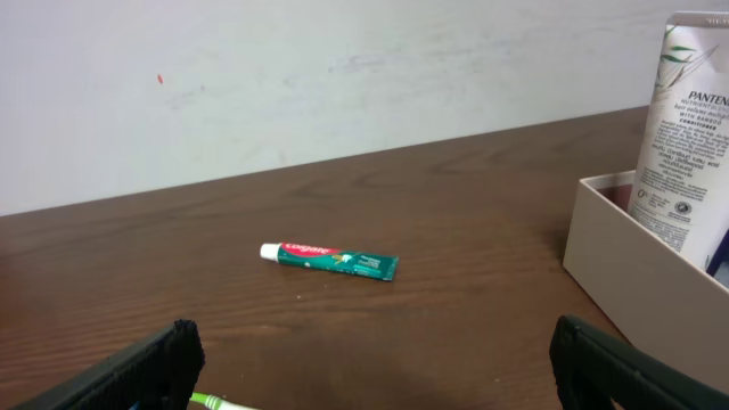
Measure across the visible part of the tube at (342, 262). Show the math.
Physical size ≈ 14.6 cm
Opposite edges: (260, 251), (394, 269)
Size in the image = √((394 - 260)² + (269 - 251)²) = 135 px
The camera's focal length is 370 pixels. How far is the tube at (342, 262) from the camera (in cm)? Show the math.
Depth = focal length × physical size / size in the image = 370 × 14.6 / 135 = 40.0 cm
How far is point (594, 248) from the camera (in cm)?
29.0
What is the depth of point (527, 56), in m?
0.581
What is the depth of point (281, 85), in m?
0.556
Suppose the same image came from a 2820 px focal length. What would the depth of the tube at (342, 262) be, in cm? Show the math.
Depth = focal length × physical size / size in the image = 2820 × 14.6 / 135 = 305.0 cm
